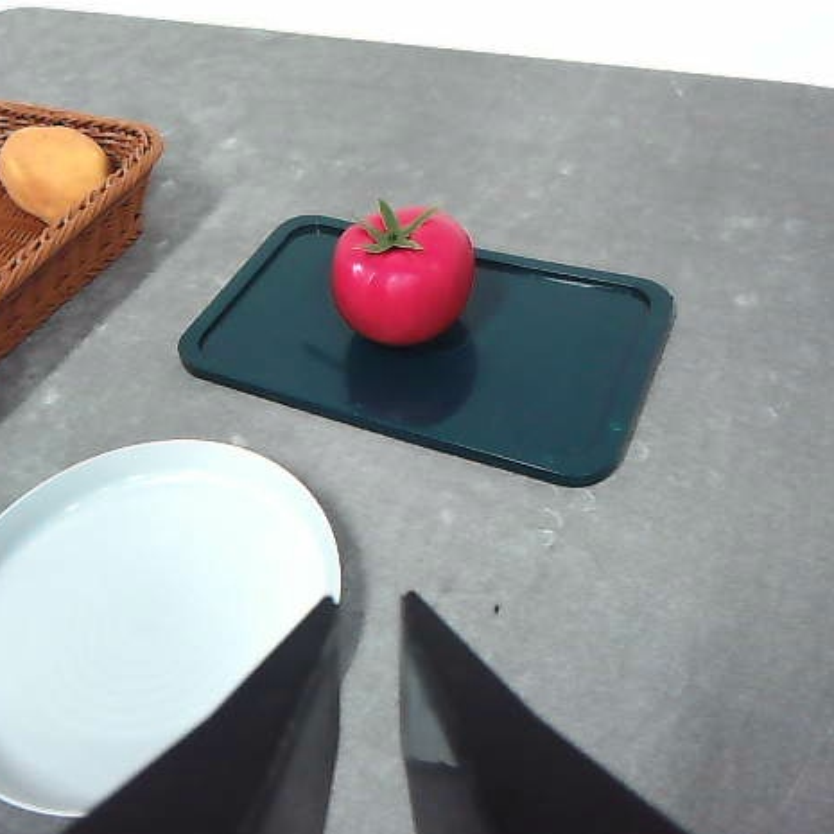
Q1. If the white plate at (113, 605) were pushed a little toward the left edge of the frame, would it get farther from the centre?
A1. yes

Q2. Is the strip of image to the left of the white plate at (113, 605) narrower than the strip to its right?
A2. yes

